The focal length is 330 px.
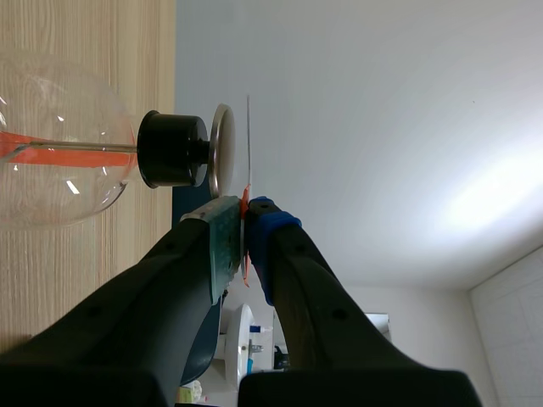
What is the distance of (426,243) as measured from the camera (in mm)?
2058

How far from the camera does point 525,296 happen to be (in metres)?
2.133

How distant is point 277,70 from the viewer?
1.054m

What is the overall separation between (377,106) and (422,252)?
132.4 cm

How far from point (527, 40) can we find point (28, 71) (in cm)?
121.3

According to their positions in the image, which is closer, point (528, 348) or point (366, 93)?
point (366, 93)

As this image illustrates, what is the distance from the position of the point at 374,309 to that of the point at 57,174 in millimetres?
2686

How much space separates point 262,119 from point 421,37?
57.8 centimetres

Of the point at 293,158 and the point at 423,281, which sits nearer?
the point at 293,158

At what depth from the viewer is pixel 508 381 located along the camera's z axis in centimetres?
219.8

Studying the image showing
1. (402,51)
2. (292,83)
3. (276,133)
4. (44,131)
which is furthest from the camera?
(276,133)

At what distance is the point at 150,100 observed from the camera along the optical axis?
1.481ft

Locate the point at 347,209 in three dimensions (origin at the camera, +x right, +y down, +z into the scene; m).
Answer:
(0.372, 0.039, 1.747)

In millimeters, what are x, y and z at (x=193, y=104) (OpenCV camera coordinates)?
(-297, -345, 1177)

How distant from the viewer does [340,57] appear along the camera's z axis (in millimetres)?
1010

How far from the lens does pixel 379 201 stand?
5.499 ft

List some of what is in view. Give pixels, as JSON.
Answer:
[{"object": "thin plate", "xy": [248, 135]}]

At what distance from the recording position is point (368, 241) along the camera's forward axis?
81.00 inches
